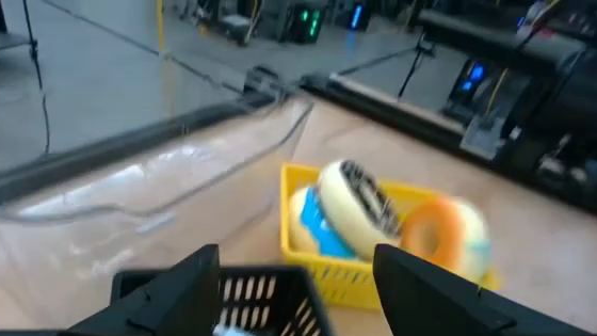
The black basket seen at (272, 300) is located 117 mm from the end effector's fingertips.
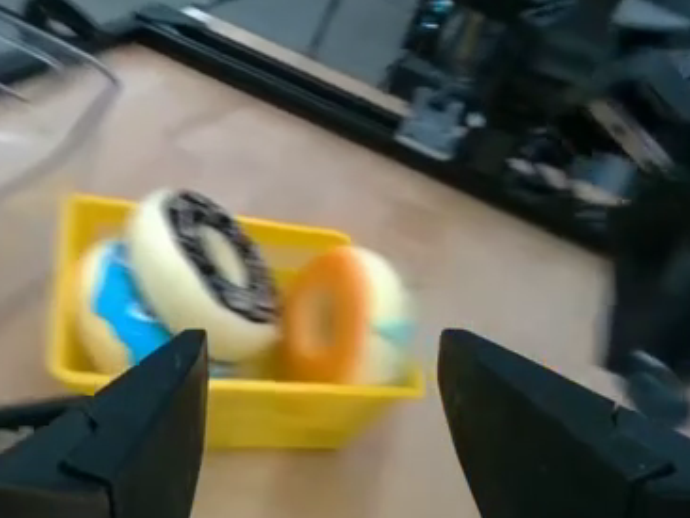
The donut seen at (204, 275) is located 132 mm from the end effector's fingertips.
